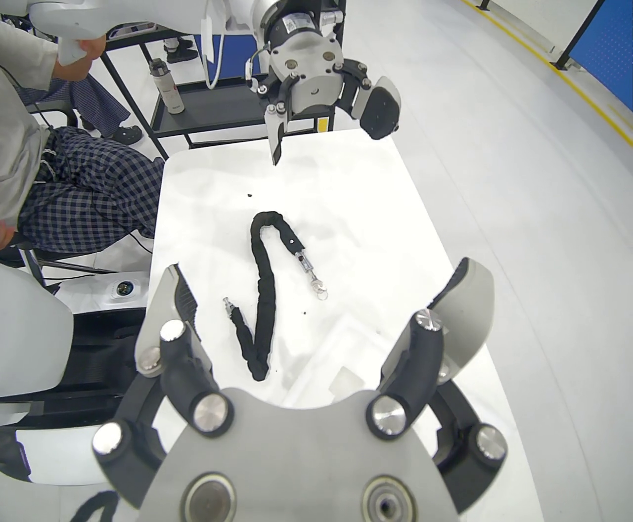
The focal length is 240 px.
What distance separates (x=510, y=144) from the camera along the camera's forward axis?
1519 mm

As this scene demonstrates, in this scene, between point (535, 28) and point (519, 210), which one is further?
point (535, 28)

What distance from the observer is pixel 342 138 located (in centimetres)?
63.8

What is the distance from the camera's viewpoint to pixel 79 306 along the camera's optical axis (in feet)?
2.274

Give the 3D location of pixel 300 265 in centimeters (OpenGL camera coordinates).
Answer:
(-1.4, -2.7, -47.2)

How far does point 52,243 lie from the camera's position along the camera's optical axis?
0.622 meters

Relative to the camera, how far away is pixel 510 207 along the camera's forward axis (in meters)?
1.279

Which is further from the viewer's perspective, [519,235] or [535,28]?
[535,28]

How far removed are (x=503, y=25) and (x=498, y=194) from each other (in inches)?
113.31

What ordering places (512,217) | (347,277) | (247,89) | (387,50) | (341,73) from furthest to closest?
(387,50)
(512,217)
(247,89)
(347,277)
(341,73)

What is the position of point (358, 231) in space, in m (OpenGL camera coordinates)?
(0.110, 0.045, -0.504)

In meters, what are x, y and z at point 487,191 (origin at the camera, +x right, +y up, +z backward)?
(1.070, 0.362, -1.332)

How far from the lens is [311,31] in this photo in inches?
9.02

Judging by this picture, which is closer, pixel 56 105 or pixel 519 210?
pixel 56 105

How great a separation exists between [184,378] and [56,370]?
1.634ft

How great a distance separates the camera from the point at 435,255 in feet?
1.558

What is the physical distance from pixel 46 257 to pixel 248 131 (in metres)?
1.217

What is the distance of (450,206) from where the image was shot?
1.286 m

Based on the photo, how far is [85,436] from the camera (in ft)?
1.804

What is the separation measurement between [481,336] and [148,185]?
2.309ft

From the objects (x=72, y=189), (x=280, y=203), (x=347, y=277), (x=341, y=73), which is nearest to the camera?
(x=341, y=73)

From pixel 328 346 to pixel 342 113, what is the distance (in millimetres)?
1735

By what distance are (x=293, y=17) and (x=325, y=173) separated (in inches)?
14.16
